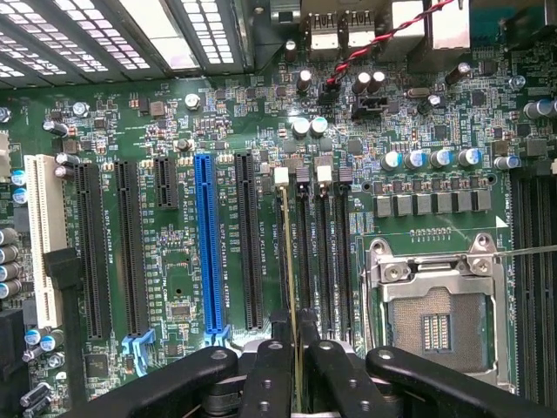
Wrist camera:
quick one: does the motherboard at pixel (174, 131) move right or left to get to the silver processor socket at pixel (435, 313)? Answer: Right
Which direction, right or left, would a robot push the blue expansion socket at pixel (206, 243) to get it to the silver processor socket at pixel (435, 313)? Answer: Right
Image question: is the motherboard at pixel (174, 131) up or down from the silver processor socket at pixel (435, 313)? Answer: Up
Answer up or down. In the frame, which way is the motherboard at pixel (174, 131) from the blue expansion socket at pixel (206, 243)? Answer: Up
